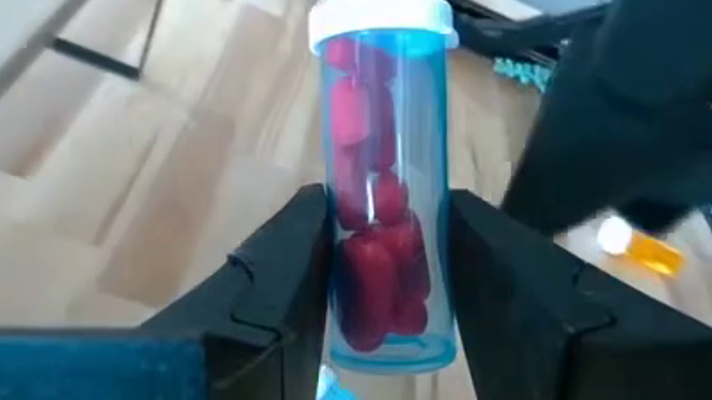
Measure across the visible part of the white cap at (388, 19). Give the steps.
Physical span ≈ 2.6 cm
Endpoints: (307, 23), (451, 16)
Apparent span = √((451 − 307)² + (23 − 16)²) = 144 px
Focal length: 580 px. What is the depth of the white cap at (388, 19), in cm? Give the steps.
Distance from the camera = focal length × physical span / apparent span = 580 × 2.6 / 144 = 10.5 cm
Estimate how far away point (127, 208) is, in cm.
30.8
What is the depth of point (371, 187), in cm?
9.9
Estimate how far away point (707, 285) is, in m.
0.479
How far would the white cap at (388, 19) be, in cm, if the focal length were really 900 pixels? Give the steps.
Distance from the camera = focal length × physical span / apparent span = 900 × 2.6 / 144 = 16.2 cm
